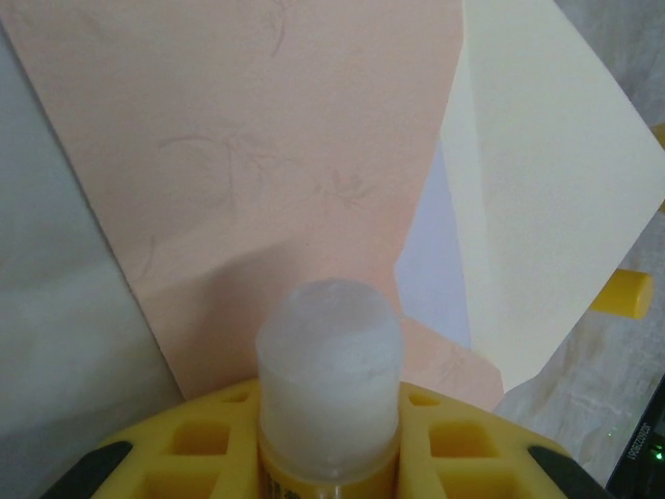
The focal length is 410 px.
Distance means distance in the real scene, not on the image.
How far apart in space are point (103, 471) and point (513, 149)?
0.487 ft

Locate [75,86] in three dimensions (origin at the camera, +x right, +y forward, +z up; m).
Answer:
(-0.040, 0.065, 0.027)

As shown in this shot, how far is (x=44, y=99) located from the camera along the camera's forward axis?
6.2 cm

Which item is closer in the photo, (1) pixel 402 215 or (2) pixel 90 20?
(2) pixel 90 20

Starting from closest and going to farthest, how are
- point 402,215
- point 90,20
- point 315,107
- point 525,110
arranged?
point 90,20 → point 315,107 → point 402,215 → point 525,110

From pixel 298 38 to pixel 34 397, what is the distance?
8.5 centimetres

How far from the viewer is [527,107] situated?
14.3cm

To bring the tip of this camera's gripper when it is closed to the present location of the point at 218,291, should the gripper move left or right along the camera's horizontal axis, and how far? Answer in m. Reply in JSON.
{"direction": "left", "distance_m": 0.023}

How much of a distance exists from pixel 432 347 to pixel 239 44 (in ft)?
0.34

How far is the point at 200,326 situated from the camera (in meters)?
0.08

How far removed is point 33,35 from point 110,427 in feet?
0.22

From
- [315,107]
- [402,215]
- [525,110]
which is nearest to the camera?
[315,107]

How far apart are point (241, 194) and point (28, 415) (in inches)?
2.11

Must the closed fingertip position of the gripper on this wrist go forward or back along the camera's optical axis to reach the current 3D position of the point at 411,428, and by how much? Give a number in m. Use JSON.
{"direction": "back", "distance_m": 0.024}

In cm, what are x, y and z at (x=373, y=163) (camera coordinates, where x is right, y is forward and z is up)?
(1.2, 10.6, 2.3)

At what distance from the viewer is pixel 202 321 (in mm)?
84

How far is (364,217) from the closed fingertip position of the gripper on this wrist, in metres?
0.05

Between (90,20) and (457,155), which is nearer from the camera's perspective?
(90,20)

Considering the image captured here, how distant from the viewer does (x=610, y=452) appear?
30.9cm

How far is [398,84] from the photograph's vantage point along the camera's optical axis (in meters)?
0.11

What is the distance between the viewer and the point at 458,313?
0.465 feet

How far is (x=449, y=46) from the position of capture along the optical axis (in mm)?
119

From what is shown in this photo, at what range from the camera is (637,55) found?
219 millimetres

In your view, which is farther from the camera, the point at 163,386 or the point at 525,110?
the point at 525,110

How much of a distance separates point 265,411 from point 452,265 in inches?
3.56

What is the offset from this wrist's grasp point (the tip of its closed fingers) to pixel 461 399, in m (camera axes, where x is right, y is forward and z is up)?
(0.050, 0.059, -0.021)

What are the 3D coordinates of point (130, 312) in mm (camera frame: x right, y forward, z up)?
(-36, 76, -11)
